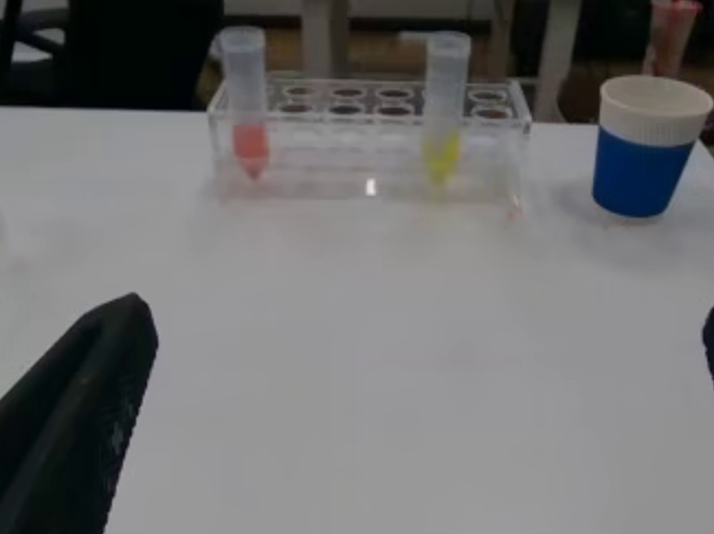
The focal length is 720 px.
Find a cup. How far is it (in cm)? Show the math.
Position in the image: (657, 106)
Edge pixels: (647, 215), (658, 77)
Size in pixels = sqrt((658 - 647)**2 + (215 - 77)**2) = 138 px
Physical size ~ 10.5 cm
Distance = focal length * physical size / size in pixels = 720 * 10.5 / 138 = 54.8 cm
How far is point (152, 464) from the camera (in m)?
0.365
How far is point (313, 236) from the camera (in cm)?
53.0
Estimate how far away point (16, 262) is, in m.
0.499
